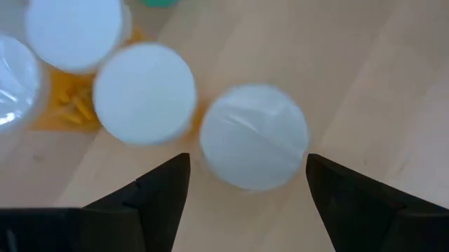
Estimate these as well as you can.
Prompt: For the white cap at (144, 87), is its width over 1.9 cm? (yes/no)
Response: yes

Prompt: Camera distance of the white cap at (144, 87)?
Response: 9.8 cm

